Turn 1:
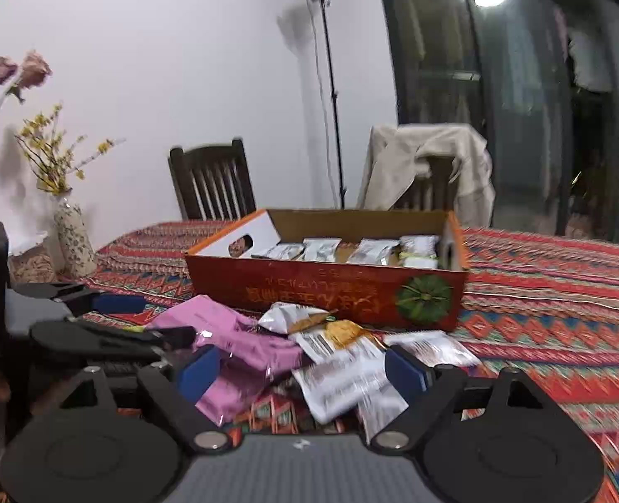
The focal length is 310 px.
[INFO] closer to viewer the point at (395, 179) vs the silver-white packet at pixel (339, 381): The silver-white packet at pixel (339, 381).
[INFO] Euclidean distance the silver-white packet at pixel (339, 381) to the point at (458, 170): 114.7 cm.
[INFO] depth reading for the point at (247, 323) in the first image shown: 28.6 cm.
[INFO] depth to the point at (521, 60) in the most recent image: 156.3 cm.
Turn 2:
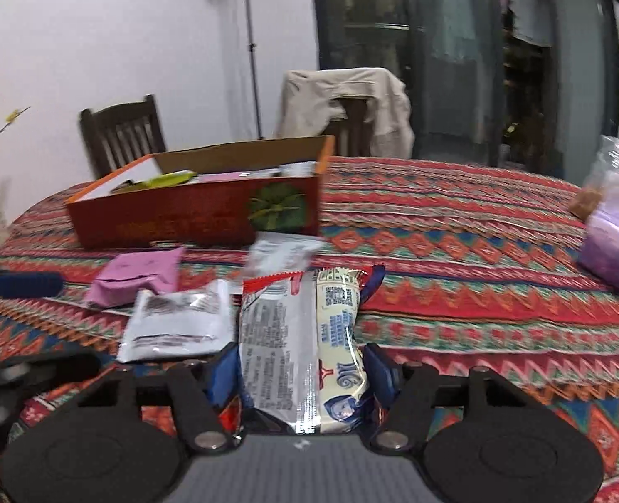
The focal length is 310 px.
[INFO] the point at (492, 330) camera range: 18.4 cm.
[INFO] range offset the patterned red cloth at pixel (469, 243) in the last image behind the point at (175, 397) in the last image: 22.1 cm.
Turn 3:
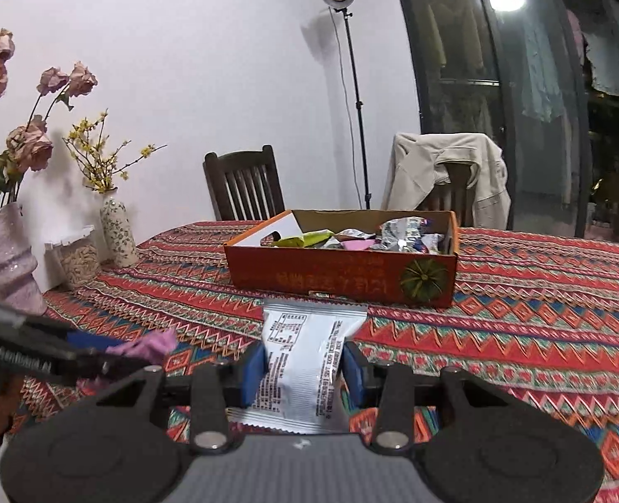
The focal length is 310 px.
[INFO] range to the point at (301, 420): 11.7 cm.
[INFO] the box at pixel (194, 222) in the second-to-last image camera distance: 29.9 cm.
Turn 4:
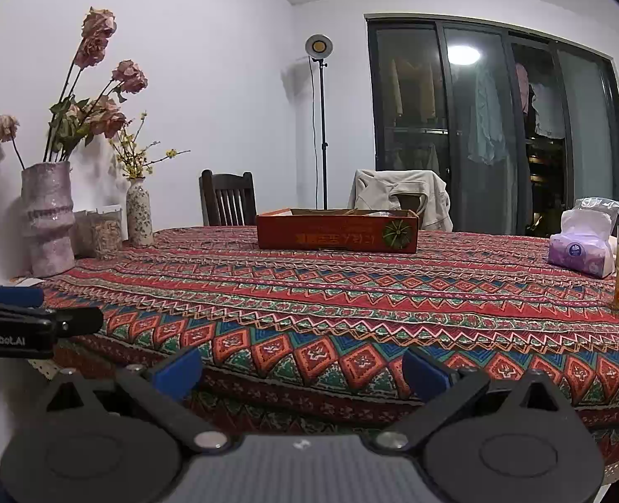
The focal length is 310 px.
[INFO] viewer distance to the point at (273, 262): 52.6 cm.
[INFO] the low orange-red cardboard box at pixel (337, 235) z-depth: 60.7 cm.
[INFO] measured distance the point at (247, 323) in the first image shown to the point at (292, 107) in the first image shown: 175.5 cm.
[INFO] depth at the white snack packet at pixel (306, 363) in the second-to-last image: 12.3 cm.
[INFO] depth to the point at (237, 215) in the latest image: 146.7 cm.
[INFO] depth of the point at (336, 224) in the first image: 52.9 cm.
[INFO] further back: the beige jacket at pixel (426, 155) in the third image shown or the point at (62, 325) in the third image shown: The beige jacket at pixel (426, 155) in the third image shown.
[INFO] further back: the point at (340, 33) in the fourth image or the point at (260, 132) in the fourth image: The point at (340, 33) in the fourth image.
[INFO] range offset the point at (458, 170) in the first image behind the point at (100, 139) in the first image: 43.4 cm.
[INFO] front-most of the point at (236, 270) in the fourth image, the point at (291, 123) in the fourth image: The point at (236, 270) in the fourth image.
